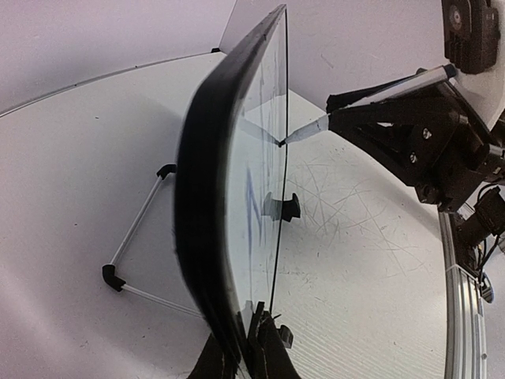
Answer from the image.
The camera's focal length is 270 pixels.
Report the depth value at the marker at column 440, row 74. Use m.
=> 0.133 m
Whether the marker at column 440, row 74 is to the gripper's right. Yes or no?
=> yes
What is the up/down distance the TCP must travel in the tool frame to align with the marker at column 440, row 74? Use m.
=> 0.095 m up
